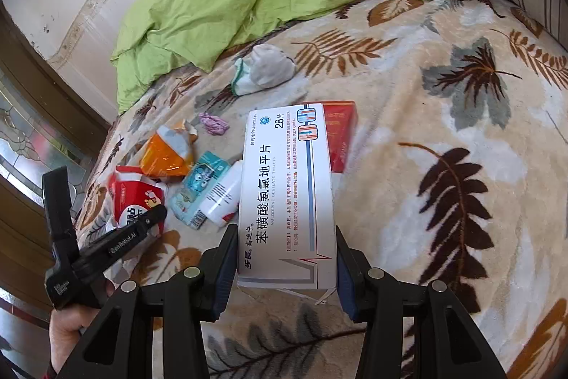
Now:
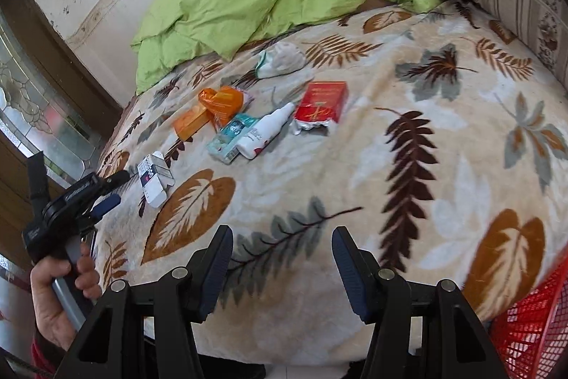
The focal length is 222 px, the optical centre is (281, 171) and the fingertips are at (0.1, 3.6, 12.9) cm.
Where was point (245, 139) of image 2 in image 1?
[209, 202]
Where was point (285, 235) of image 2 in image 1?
[266, 352]
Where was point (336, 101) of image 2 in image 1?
[340, 136]
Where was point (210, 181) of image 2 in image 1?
[177, 250]
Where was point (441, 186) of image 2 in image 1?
[493, 288]
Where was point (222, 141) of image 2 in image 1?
[186, 197]
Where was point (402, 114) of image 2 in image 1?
[441, 155]
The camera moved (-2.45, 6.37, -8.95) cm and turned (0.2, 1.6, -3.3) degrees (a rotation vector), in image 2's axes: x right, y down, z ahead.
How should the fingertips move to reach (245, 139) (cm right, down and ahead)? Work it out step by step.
Match in image 1: (209, 202)
Lens distortion: small
With the camera's turn undone = (209, 202) rotated by (-0.2, -1.6, 3.3) degrees = (200, 199)
Shift in y = 199 − 139 = 60 px
Pixels from centre = 199 − 171 = 28 px
Depth = (focal length × move down − pixels from centre × move ahead) ÷ shift = (222 × 6.37 − 28 × (-8.95)) ÷ 60 = (1414.14 − (-250.6)) ÷ 60 = 1664.74 ÷ 60 = 27.7 cm
Right of the camera ≈ -4.6 cm
Down from the camera ≈ -4.1 cm
Offset = (right, down, depth) − fingertips = (-4.6, -4.1, 27.7) − (0.1, 3.6, 12.9) = (-4.7, -7.7, 14.8) cm
Between the fingers? no
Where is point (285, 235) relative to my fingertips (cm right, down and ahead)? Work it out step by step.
Match in image 1: (266, 352)
Lens distortion: too large to triangulate
Estimated depth ≈ 20.4 cm
Right of the camera ≈ 0.4 cm
Down from the camera ≈ 6.1 cm
Offset = (right, down, depth) − fingertips = (0.4, 6.1, 20.4) − (0.1, 3.6, 12.9) = (0.3, 2.5, 7.5) cm
Between the fingers? no
